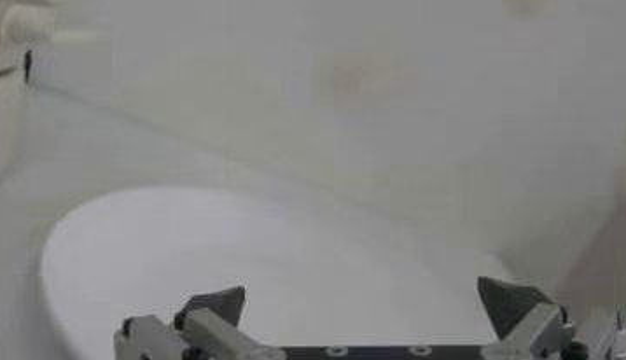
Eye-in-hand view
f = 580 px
Q: From the camera, how far is the spot at pixel x=70, y=91 (centimetres)? Digits only.
A: 70.3
Q: Is the spot at pixel x=191, y=20 in excess of 110 centimeters from the lens?
A: No.
Q: Can you tell how far the spot at pixel x=474, y=32 is from the camera (centimetres)? Digits only.
A: 69.8
Q: How much distance separates the camera from the spot at pixel x=368, y=62 (centimetres)? Digits only.
A: 70.4
Q: The spot at pixel x=368, y=62 and the spot at pixel x=553, y=240: distance (centimetres)? Digits only.
A: 34.7
Q: Give me the depth of the spot at pixel x=574, y=27. [centimetres] Digits only.
A: 69.8
